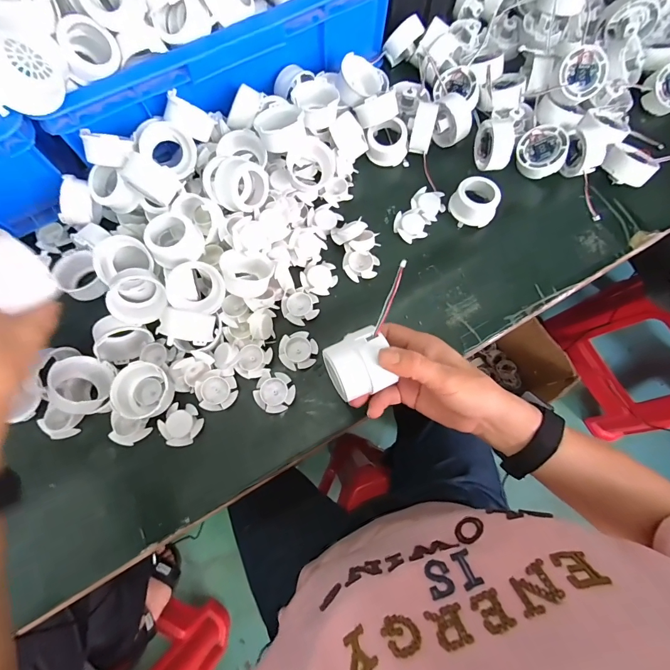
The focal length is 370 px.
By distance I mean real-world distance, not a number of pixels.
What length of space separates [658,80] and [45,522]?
839mm

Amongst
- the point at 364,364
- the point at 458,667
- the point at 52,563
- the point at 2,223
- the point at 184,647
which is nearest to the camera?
the point at 458,667

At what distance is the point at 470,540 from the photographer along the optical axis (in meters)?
0.267

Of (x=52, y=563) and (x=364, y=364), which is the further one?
(x=52, y=563)

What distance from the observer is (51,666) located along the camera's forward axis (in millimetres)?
466

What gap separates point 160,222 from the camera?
0.365 m

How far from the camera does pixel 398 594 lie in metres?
0.234

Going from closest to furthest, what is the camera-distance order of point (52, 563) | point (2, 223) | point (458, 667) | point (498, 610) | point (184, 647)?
point (458, 667) → point (498, 610) → point (52, 563) → point (2, 223) → point (184, 647)

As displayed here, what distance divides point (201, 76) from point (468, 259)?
0.352 metres

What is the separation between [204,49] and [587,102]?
17.88 inches

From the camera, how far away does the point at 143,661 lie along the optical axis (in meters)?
0.766

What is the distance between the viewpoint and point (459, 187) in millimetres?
421

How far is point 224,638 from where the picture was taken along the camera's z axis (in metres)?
0.898

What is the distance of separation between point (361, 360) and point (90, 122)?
362 millimetres

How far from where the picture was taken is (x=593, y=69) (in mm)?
416

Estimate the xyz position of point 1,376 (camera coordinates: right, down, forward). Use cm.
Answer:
(-22.8, 2.8, 25.2)

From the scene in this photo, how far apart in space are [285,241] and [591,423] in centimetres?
110.4

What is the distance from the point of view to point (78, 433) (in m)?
0.378

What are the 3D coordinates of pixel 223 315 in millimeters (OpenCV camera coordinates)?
(-118, -21, 389)

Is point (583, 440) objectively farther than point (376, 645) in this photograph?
Yes

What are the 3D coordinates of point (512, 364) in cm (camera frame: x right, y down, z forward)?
(51.0, 8.6, 106.0)

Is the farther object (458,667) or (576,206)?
(576,206)

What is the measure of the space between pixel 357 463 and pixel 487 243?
0.566m
